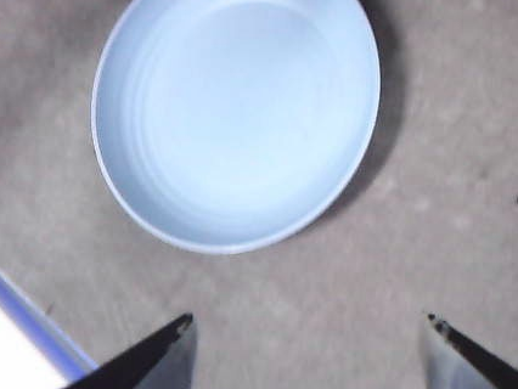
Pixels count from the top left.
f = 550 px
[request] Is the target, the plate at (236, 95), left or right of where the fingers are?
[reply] Going by the photo, left.
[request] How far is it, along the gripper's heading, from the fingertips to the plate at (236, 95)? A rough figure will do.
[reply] Around 11 in forward.
